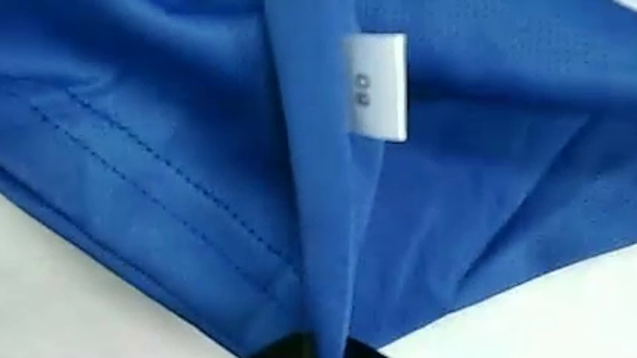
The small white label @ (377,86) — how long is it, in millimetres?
20 mm
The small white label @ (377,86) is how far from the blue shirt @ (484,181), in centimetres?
3.5 cm
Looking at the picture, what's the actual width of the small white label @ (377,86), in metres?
0.011 m
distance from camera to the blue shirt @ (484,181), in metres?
0.157 m
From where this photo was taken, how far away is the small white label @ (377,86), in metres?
0.139 m
